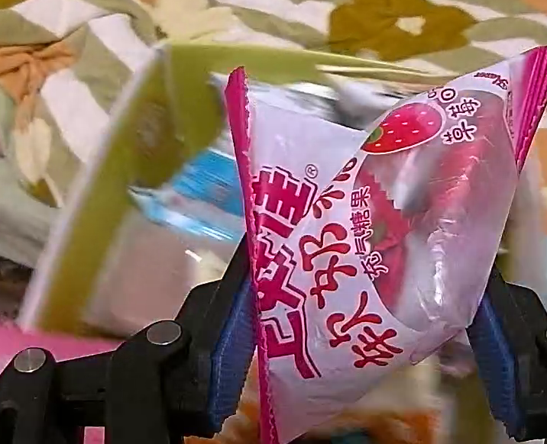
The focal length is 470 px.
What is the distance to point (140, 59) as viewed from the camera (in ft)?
2.123

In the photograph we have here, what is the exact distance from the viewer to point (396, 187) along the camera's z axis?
0.094m

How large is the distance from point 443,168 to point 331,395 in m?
0.058

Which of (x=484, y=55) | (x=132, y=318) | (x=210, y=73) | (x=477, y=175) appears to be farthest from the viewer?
(x=484, y=55)

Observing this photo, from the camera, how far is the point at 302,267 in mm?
98

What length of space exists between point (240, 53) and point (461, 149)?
239 mm

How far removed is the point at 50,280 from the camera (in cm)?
23.8

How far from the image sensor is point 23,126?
64.9cm

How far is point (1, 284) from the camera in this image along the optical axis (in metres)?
0.970

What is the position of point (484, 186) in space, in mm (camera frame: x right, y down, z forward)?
(42, -6, 88)

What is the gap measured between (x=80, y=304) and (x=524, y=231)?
27.2cm

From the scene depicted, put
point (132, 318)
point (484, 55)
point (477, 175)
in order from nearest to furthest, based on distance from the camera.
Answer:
point (477, 175), point (132, 318), point (484, 55)

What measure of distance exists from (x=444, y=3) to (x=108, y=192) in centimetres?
73.4

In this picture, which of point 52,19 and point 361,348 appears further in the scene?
point 52,19

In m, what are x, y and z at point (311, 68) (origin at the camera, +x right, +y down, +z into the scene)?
(0.022, -0.094, 0.277)

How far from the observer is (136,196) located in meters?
0.303

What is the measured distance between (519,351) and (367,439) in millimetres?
152

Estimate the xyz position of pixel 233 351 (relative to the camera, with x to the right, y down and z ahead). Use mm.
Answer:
(-8, 25, 89)

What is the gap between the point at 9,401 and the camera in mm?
68

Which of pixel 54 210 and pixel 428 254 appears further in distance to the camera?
pixel 54 210

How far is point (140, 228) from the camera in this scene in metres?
0.293

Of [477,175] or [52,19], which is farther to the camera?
[52,19]

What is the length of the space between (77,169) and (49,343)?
1.437 feet
